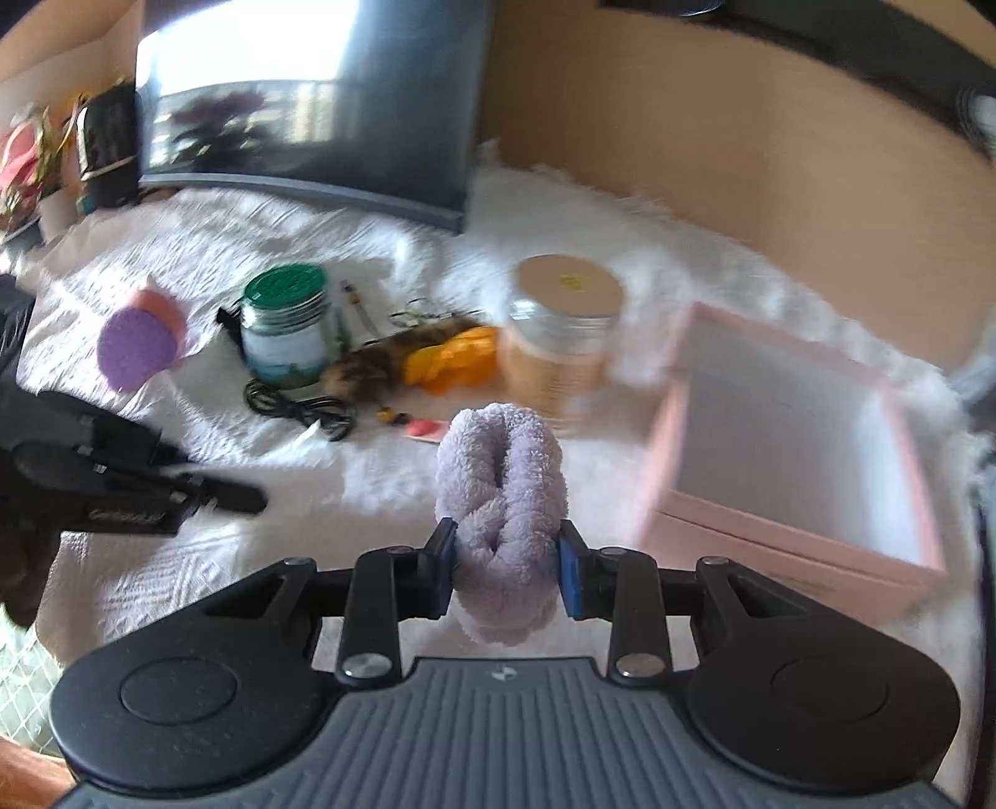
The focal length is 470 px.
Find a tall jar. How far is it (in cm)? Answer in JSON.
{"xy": [565, 307], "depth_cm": 25.3}
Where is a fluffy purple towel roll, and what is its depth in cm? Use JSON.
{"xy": [499, 481], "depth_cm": 13.4}
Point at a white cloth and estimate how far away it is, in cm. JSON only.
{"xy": [354, 495], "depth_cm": 27.2}
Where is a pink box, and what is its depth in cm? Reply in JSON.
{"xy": [783, 465], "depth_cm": 30.9}
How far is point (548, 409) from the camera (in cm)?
29.9
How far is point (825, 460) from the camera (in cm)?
31.4
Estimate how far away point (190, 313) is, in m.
0.34
